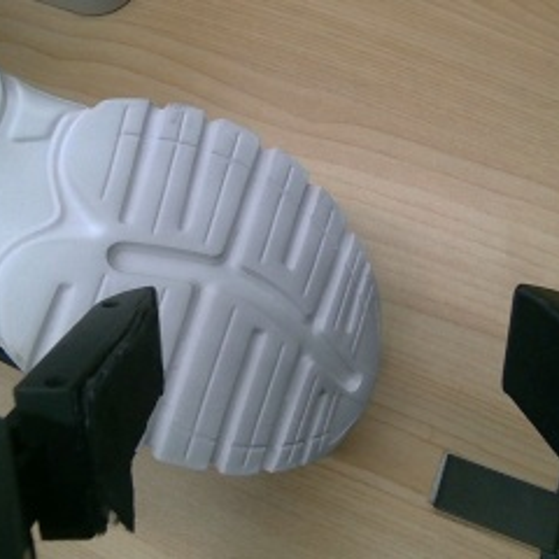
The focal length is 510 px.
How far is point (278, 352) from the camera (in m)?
0.152
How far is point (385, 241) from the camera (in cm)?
21.9
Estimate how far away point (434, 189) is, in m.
0.225
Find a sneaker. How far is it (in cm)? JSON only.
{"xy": [1, 203], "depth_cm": 13.5}
